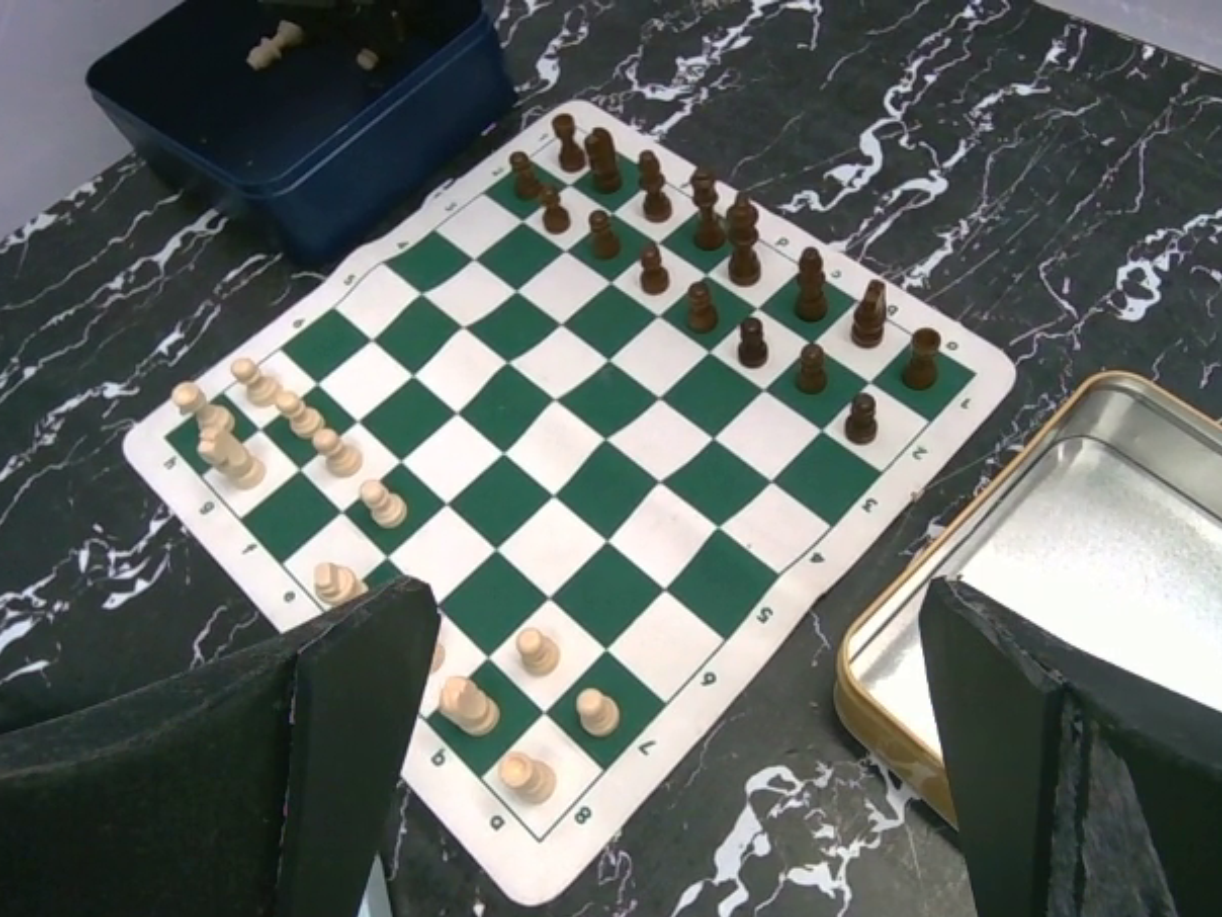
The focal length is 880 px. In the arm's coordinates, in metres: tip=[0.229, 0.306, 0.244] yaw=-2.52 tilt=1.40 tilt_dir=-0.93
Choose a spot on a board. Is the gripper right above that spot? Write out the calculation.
Board: pixel (648, 496)
Going straight down, the gripper lands at: (753, 827)
Offset right in the image ≈ -0.044 m
Offset up in the image ≈ 0.147 m
Image right, in the arm's axes = (cos(yaw), sin(yaw)) = (cos(-2.52), sin(-2.52)) = (-0.813, -0.582)
Image up, in the arm's axes = (-sin(yaw), cos(yaw)) = (0.582, -0.813)
Move = offset right * image right + offset up * image up = -0.044 * (-0.813, -0.582) + 0.147 * (0.582, -0.813) = (0.121, -0.094) m
Target = tip + move = (0.229, 0.306) + (0.121, -0.094) = (0.350, 0.212) m
Distance to move = sqrt(0.121^2 + (-0.094)^2) = 0.153 m
Lined up (within 0.02 m)? 0.153 >= 0.02, so no
